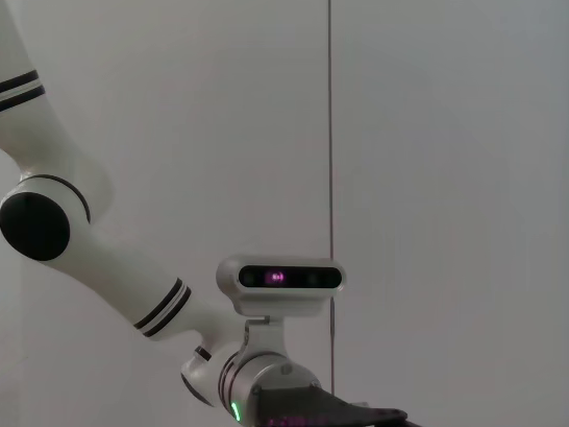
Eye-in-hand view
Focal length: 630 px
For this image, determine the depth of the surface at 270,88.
About 78.1 centimetres

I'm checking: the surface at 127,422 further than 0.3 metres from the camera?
Yes

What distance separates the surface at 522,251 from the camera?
About 81.8 centimetres

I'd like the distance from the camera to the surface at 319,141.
About 78.9 centimetres

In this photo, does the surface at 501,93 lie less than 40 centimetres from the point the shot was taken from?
No

